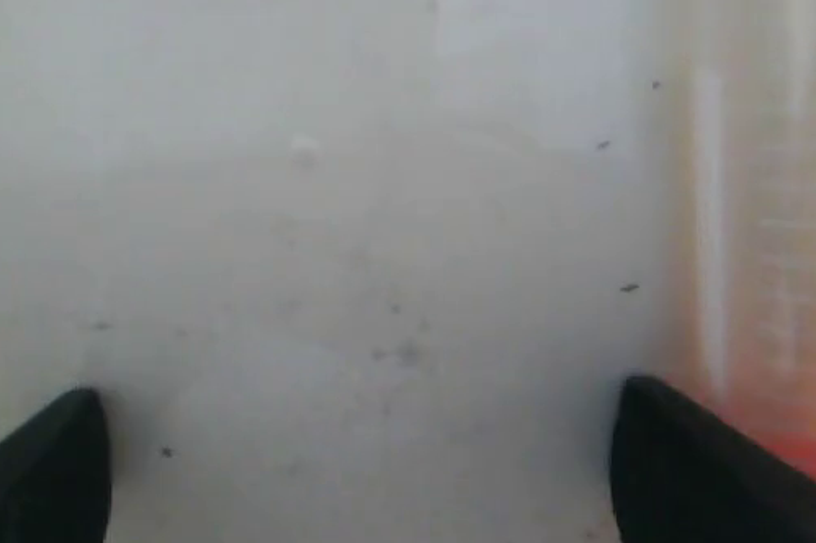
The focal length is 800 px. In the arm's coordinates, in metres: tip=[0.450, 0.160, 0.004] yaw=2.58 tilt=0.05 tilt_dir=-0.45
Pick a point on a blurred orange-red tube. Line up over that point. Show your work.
Blurred orange-red tube: at (797, 409)
Where the gripper would land: (358, 427)
Gap right in the image ≈ 0.062 m
Gap up in the image ≈ 0.008 m
Image right, in the arm's axes = (cos(yaw), sin(yaw)) = (cos(2.58), sin(2.58)) = (-0.846, 0.533)
Image up, in the arm's axes = (-sin(yaw), cos(yaw)) = (-0.533, -0.846)
Move = gap right × image right + gap up × image up = 0.062 × (-0.846, 0.533) + 0.008 × (-0.533, -0.846) = (-0.057, 0.026) m
Goal = tip + move = (0.450, 0.160) + (-0.057, 0.026) = (0.393, 0.186) m
Length of the move = √((-0.057)² + 0.026²) = 0.063 m
Already lined up (within 0.02 m)? 0.063 ≥ 0.02, so no
